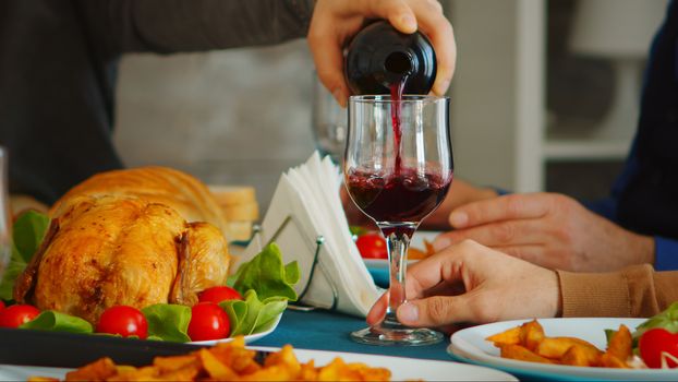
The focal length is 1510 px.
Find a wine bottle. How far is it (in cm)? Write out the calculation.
Location: (389, 61)
Endpoints: (346, 58), (435, 64)
Size in pixels = sqrt((435 - 346)^2 + (64 - 58)^2) = 89 px
Physical size ≈ 7.0 cm
Distance = focal length * physical size / size in pixels = 1510 * 7.0 / 89 = 118.8 cm
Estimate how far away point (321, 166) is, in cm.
119.5
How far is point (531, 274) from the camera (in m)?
1.06
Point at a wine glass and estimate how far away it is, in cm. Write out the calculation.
Location: (398, 187)
Endpoints: (396, 344), (404, 95)
Size in pixels = sqrt((404 - 396)^2 + (344 - 95)^2) = 249 px
Physical size ≈ 17.3 cm
Distance = focal length * physical size / size in pixels = 1510 * 17.3 / 249 = 104.9 cm
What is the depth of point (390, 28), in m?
1.18
